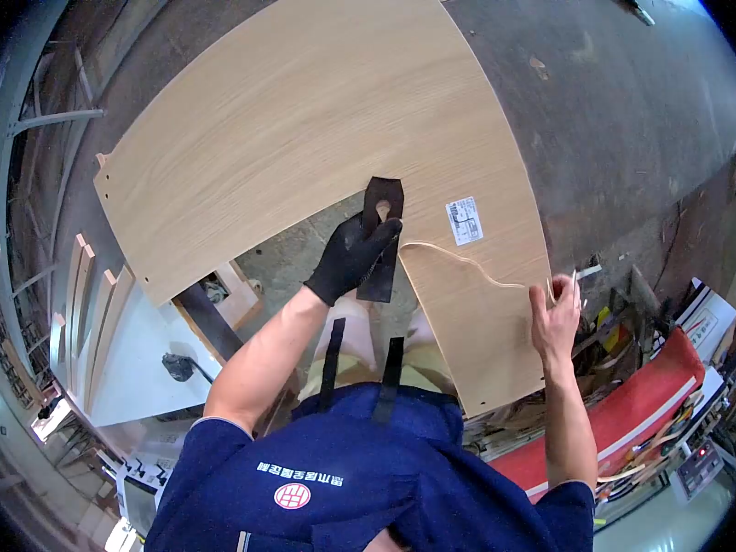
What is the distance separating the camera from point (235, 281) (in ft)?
3.439

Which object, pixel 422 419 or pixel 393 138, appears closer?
pixel 393 138

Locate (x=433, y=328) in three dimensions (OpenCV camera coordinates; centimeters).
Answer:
(10.0, 8.1, 42.3)

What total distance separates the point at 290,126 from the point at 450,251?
274 mm

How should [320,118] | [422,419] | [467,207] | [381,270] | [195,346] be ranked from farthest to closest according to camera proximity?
[195,346] > [422,419] > [381,270] > [467,207] > [320,118]

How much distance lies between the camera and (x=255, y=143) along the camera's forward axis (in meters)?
0.332

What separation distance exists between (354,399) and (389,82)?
1.663 ft

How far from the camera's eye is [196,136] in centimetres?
32.5

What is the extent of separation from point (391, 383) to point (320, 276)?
29.4 centimetres

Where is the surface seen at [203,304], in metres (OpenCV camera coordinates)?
(-0.356, 0.062, 0.540)

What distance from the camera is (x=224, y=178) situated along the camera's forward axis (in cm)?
34.8

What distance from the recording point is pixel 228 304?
1.040 metres

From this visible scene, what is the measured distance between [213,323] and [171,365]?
146 mm

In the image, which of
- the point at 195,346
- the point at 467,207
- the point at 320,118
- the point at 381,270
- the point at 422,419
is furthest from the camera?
the point at 195,346

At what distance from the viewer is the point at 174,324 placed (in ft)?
1.600

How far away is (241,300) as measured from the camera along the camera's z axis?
1070 millimetres

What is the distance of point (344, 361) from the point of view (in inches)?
23.88

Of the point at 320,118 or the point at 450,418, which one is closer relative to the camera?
the point at 320,118

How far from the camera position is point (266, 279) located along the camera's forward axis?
4.380ft

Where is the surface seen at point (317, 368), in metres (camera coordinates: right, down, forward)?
(-0.111, 0.204, 0.596)

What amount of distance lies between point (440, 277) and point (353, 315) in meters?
0.399

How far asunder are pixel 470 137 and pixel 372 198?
154mm
